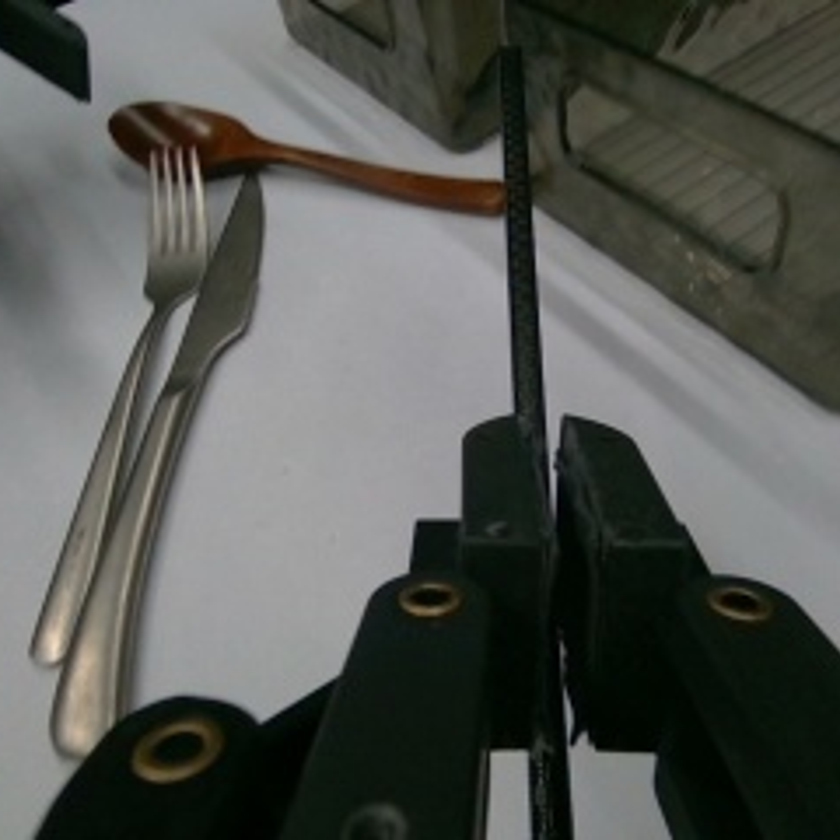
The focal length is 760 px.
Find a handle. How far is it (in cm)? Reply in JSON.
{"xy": [96, 666], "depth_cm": 19.4}
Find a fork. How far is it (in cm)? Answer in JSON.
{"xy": [180, 211], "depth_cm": 30.6}
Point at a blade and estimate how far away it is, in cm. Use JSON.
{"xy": [232, 281], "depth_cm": 27.6}
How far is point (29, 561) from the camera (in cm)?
21.9
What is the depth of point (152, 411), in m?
0.246
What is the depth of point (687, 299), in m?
0.235
